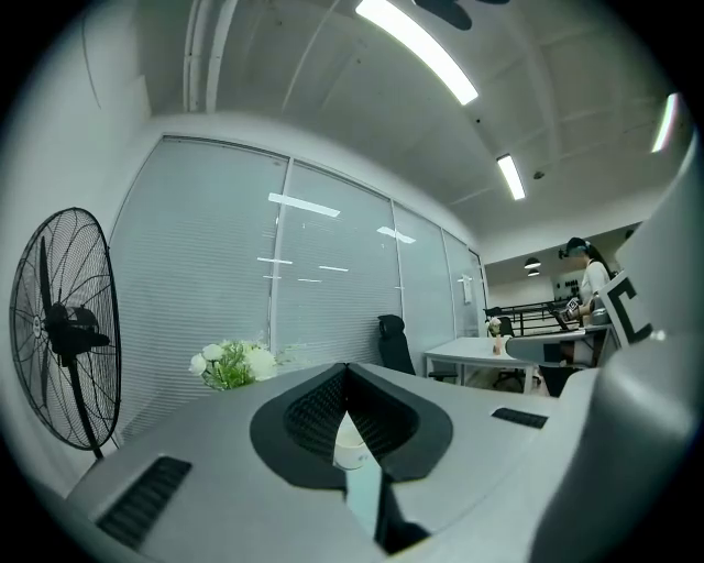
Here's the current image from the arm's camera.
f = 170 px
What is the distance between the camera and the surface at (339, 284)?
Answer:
3.8 ft.
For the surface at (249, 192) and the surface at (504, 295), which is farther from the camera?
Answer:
The surface at (504, 295).
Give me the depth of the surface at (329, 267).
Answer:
3.8 ft.
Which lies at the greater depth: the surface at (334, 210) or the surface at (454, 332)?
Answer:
The surface at (454, 332).
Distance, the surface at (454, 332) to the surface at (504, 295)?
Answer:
8.3 ft.
